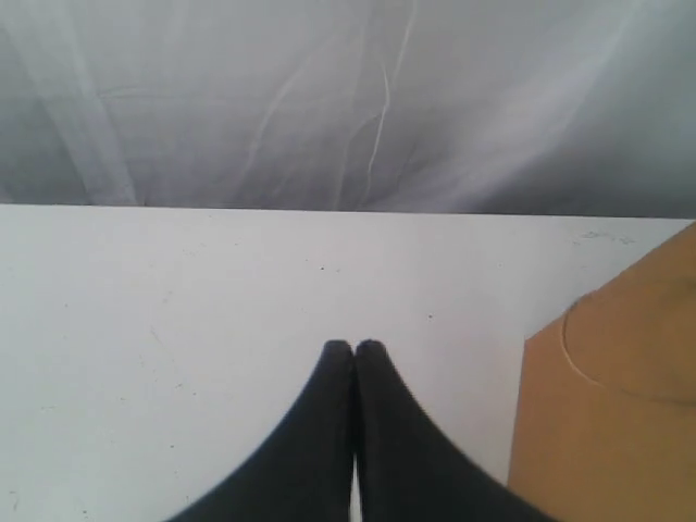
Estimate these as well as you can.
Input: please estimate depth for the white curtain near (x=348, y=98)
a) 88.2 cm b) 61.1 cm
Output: b) 61.1 cm
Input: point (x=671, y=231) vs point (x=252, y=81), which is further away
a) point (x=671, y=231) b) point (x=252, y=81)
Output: a) point (x=671, y=231)
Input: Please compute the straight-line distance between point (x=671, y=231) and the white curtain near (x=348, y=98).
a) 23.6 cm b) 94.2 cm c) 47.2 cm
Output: c) 47.2 cm
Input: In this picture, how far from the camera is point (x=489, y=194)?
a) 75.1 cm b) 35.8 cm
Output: a) 75.1 cm
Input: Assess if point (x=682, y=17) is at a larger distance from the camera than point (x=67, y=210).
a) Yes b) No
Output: b) No
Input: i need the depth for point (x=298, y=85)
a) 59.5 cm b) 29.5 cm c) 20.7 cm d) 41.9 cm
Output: a) 59.5 cm
